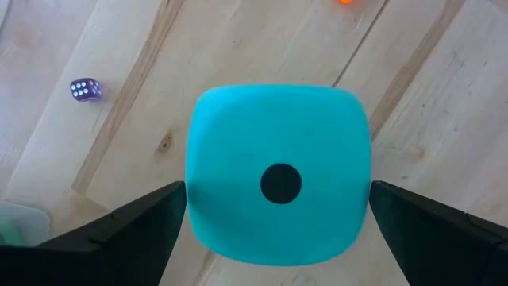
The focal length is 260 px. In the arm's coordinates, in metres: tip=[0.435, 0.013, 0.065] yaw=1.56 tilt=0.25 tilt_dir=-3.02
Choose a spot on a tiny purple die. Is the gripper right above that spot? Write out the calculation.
Tiny purple die: at (85, 86)
Going straight down, the gripper lands at: (279, 190)
Offset right in the image: about -0.128 m
Offset up in the image: about 0.053 m
Image right, in the arm's axes = (cos(yaw), sin(yaw)) = (cos(1.56), sin(1.56)) = (0.011, 1.000)
Image up, in the arm's axes = (-sin(yaw), cos(yaw)) = (-1.000, 0.011)
Move = offset right * image right + offset up * image up = -0.128 * (0.011, 1.000) + 0.053 * (-1.000, 0.011) = (-0.054, -0.127) m
Goal = tip + move = (0.435, 0.013) + (-0.054, -0.127) = (0.381, -0.114) m
Length of the move = sqrt((-0.054)^2 + (-0.127)^2) = 0.138 m
Lined up (within 0.02 m)? 0.138 >= 0.02, so no
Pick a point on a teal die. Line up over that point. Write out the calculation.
Teal die: at (278, 164)
Going straight down, the gripper lands at: (279, 190)
Offset right in the image: about 0.000 m
Offset up in the image: about 0.012 m
Image right, in the arm's axes = (cos(yaw), sin(yaw)) = (cos(1.56), sin(1.56)) = (0.011, 1.000)
Image up, in the arm's axes = (-sin(yaw), cos(yaw)) = (-1.000, 0.011)
Move = offset right * image right + offset up * image up = 0.000 * (0.011, 1.000) + 0.012 * (-1.000, 0.011) = (-0.012, 0.000) m
Goal = tip + move = (0.435, 0.013) + (-0.012, 0.000) = (0.423, 0.013) m
Length of the move = sqrt((-0.012)^2 + 0.000^2) = 0.012 m
Already lined up (within 0.02 m)? 0.012 < 0.02, so yes
